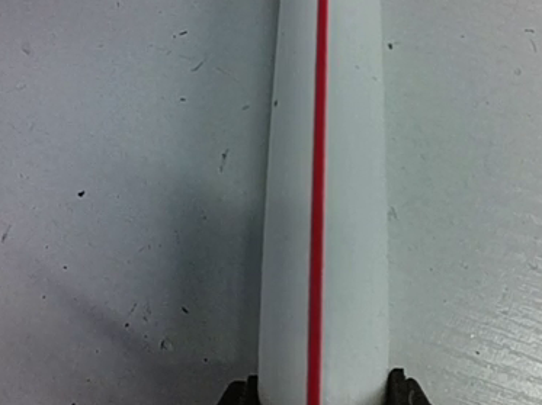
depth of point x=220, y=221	0.12m
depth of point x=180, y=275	0.12m
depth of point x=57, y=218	0.13m
